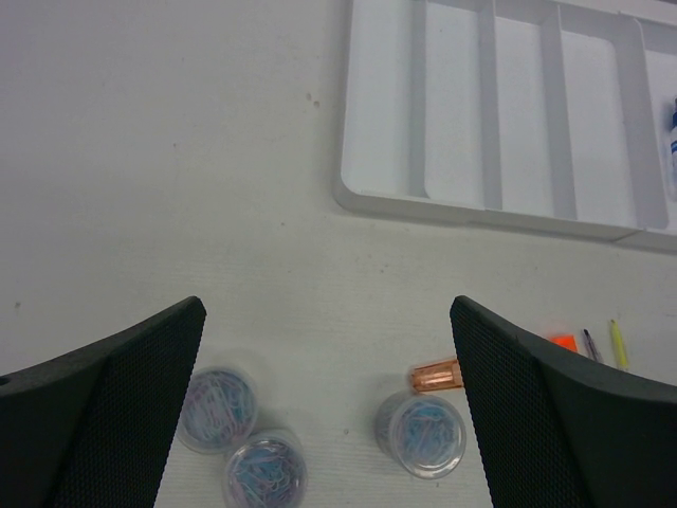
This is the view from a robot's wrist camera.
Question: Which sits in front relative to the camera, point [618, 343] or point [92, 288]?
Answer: Point [92, 288]

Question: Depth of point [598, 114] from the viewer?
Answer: About 471 mm

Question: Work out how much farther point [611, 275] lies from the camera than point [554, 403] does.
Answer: About 349 mm

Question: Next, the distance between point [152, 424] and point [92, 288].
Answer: About 274 mm

